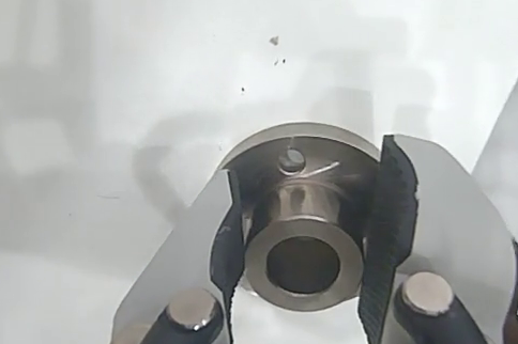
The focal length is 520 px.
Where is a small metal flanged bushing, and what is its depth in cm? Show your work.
Pixel: (304, 181)
Edge pixels: (280, 307), (306, 124)
Span in the image = sqrt((306 - 280)**2 + (307 - 124)**2) = 185 px
Actual span ~ 4.6 cm
Depth = focal length * actual span / span in the image = 520 * 4.6 / 185 = 12.9 cm
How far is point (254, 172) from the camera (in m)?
0.128
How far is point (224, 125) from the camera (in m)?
0.130
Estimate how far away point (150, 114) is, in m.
0.130
